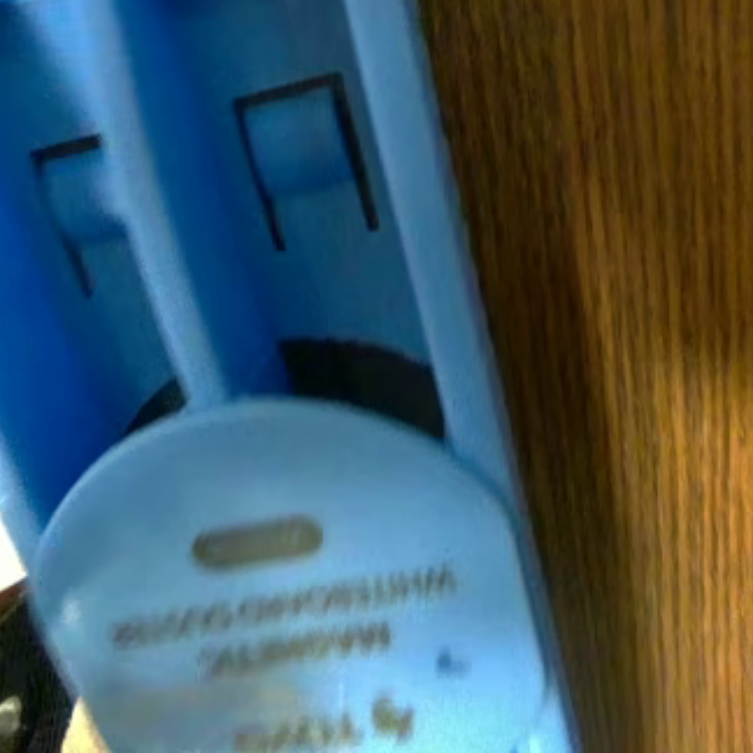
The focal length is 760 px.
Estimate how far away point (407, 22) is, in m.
0.064
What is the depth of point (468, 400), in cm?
7.1
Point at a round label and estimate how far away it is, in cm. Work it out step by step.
Position in the image: (277, 579)
Edge pixels: (31, 579), (521, 573)
Apparent size = sqrt((521 - 31)^2 + (579 - 573)^2) = 490 px
True size: about 4.8 cm
Depth = focal length * true size / apparent size = 760 * 4.8 / 490 = 7.4 cm
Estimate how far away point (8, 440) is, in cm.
7.3
